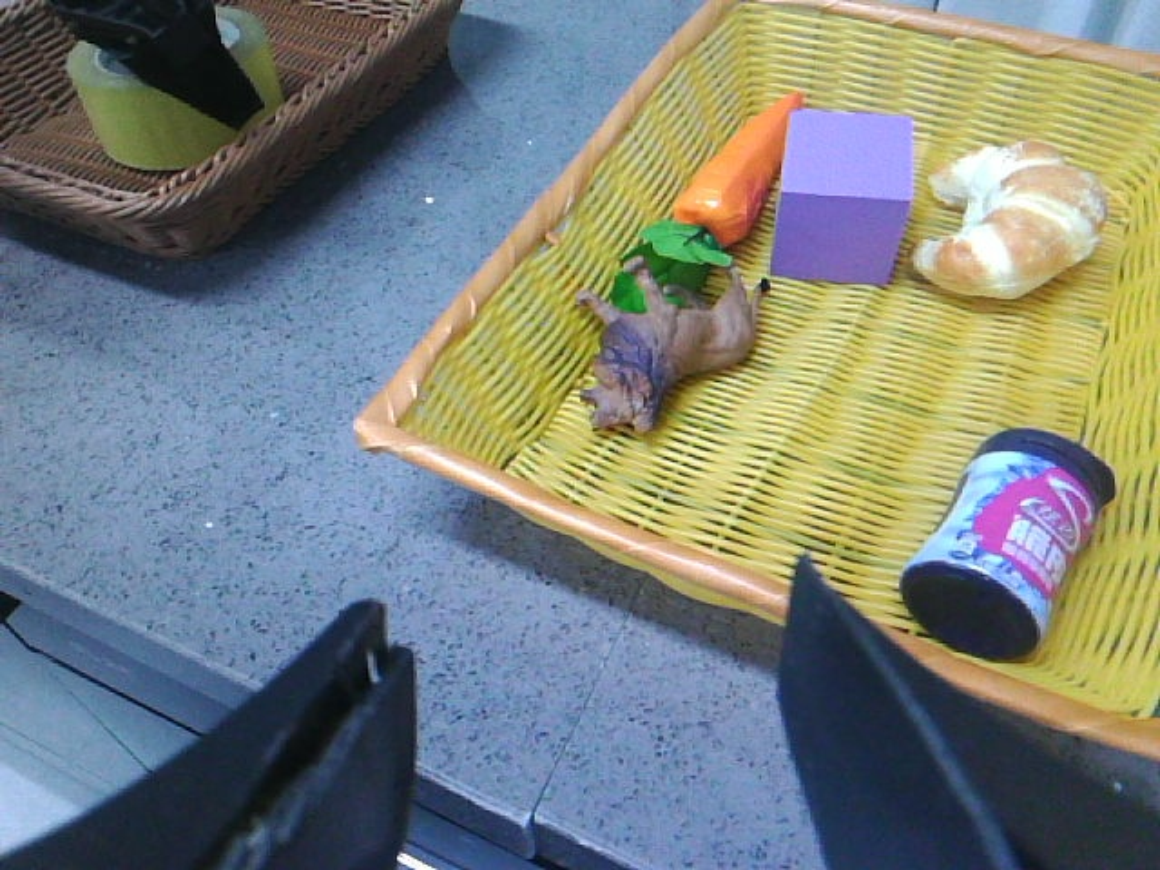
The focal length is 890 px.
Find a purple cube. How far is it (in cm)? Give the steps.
Position in the image: (847, 171)
Edges: (836, 280), (854, 113)
Size in the image = √((854 - 836)² + (280 - 113)²) = 168 px
Physical size ≈ 8.2 cm
Distance = focal length · physical size / size in the image = 890 · 8.2 / 168 = 43.4 cm
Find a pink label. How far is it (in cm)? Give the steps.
Position in the image: (1041, 517)
Edges: (1001, 492), (1076, 550)
Size in the image = √((1076 - 1001)² + (550 - 492)²) = 95 px
Physical size ≈ 3.2 cm
Distance = focal length · physical size / size in the image = 890 · 3.2 / 95 = 30.0 cm
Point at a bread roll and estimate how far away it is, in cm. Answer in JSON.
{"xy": [1037, 209], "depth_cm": 42.5}
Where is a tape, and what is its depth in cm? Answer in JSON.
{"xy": [151, 131], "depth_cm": 49.6}
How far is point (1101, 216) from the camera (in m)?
0.428
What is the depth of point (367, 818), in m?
0.097
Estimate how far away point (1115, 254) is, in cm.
46.7
